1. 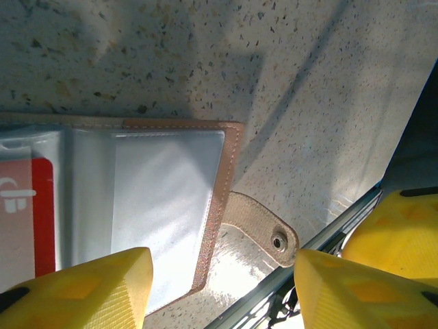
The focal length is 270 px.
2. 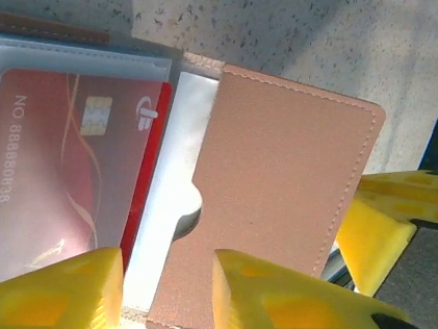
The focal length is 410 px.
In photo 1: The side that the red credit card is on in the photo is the left.
